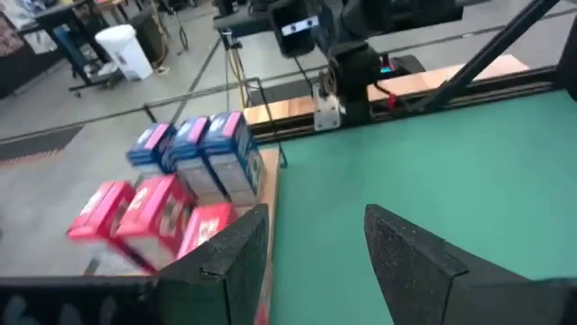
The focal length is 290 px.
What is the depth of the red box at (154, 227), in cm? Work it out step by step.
True size ≈ 8.3 cm
Opposite edges: (140, 253), (179, 182)
Size in pixels = √((179 − 140)² + (253 − 182)²) = 81 px
Distance from the camera = focal length × true size ÷ size in pixels = 290 × 8.3 ÷ 81 = 29.7 cm
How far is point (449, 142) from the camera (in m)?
0.484
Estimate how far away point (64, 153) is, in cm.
270.0
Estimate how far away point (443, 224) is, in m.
0.383
